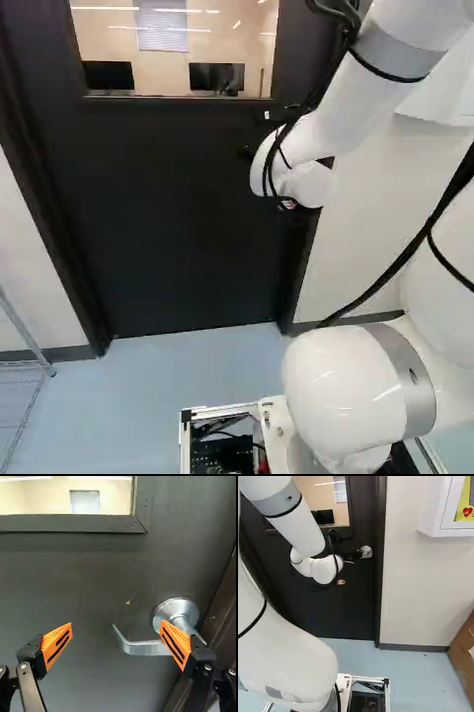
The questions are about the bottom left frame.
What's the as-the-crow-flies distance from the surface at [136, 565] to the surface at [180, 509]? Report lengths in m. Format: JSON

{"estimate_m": 0.094}

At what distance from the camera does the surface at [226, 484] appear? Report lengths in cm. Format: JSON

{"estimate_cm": 15.9}

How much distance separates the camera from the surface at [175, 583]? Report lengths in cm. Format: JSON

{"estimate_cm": 20.7}

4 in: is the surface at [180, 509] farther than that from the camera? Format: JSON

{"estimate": true}

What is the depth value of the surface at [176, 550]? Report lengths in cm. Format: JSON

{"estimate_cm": 18.8}

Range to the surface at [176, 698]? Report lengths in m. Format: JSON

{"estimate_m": 0.305}

